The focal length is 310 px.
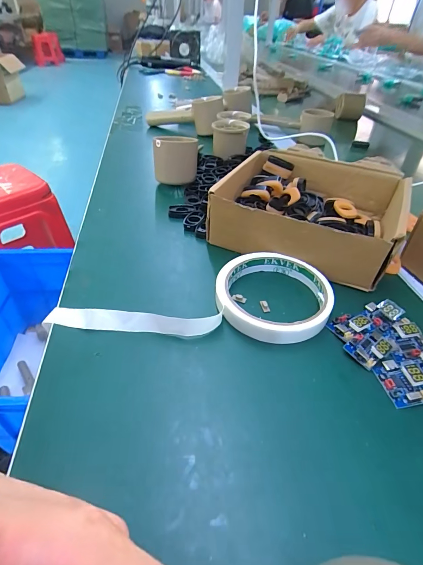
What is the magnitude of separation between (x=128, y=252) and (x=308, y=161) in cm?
23.1

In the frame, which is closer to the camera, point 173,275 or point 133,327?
point 133,327

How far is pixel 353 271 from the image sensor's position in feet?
0.871

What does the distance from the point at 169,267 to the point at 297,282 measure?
119 millimetres

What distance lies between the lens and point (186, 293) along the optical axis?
10.56 inches

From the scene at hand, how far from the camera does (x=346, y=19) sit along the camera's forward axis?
1972mm

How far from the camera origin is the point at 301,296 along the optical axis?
11.32 inches

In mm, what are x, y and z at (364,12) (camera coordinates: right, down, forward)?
(905, -1593, 1859)

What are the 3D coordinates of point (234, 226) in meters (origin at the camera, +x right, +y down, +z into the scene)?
(0.021, -0.052, 0.292)

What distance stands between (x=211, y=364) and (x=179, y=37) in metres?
1.380

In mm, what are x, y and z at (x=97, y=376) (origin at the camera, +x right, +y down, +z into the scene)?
(-75, 62, 208)

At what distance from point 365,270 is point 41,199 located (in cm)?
102.8

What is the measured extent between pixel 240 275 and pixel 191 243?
7.3 cm

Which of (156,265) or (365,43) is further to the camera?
(365,43)

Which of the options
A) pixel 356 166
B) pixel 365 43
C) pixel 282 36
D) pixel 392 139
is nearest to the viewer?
pixel 356 166

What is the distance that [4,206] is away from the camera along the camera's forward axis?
945mm

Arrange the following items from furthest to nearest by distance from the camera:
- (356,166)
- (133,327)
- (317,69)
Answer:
(317,69) > (356,166) > (133,327)

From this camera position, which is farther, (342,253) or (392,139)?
(392,139)

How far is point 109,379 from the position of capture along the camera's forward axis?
0.207m

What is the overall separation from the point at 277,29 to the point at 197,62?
1.534 meters

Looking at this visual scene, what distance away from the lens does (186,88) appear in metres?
0.933

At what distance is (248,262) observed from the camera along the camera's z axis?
281mm

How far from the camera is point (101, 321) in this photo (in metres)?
0.234
